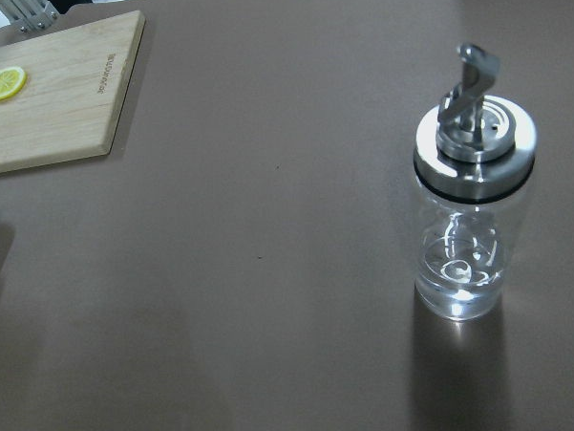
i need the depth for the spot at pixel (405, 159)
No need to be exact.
40 centimeters
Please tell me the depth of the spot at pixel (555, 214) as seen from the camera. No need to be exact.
34 centimeters
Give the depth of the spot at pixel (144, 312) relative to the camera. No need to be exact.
39 centimeters
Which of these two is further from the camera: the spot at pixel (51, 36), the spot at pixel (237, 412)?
the spot at pixel (51, 36)
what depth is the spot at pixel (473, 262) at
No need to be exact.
25 centimeters
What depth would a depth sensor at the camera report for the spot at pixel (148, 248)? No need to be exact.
42 centimeters
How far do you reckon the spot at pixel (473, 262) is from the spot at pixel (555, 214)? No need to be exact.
14 centimeters
